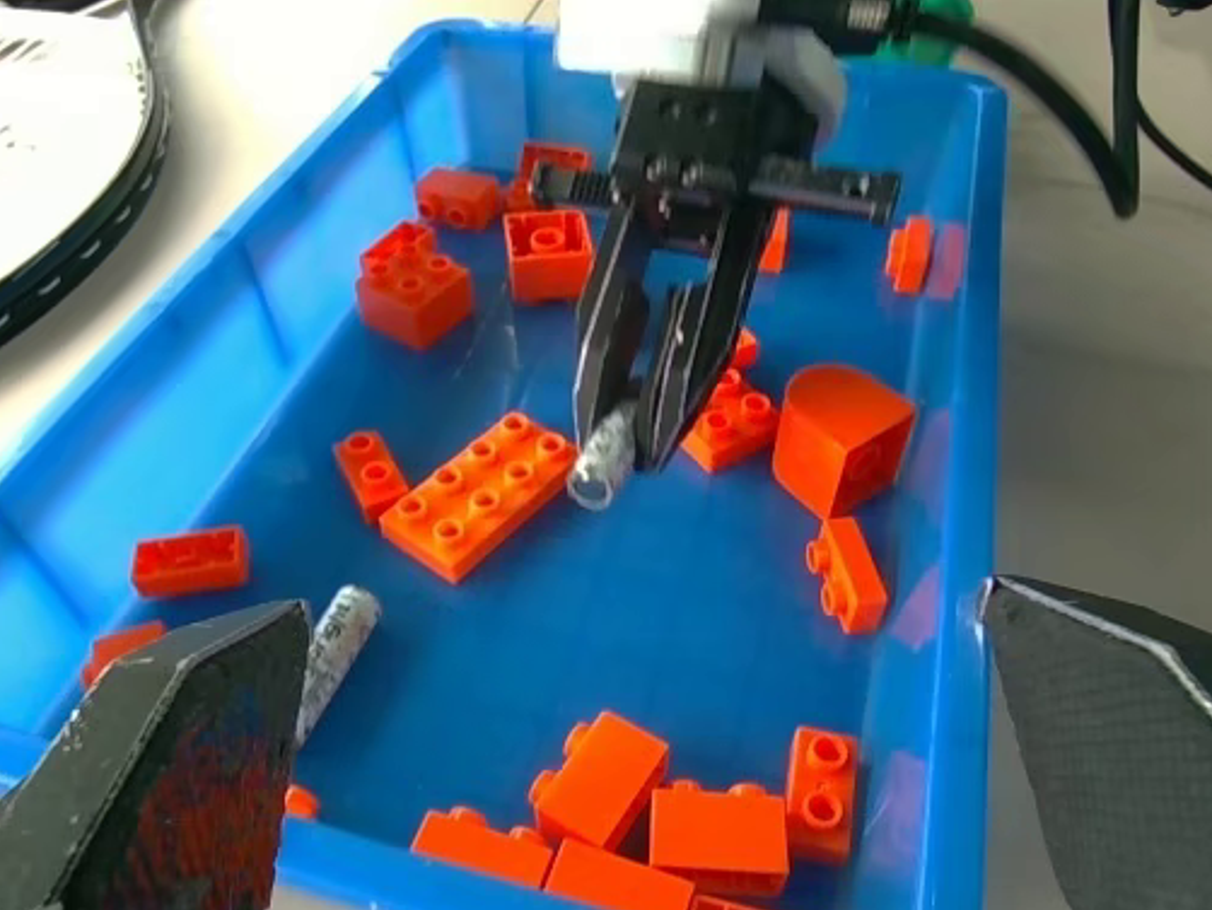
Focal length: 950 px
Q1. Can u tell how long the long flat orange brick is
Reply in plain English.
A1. Roughly 57 mm at its longest.

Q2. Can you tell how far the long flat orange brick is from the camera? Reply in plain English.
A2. 273 mm or so.

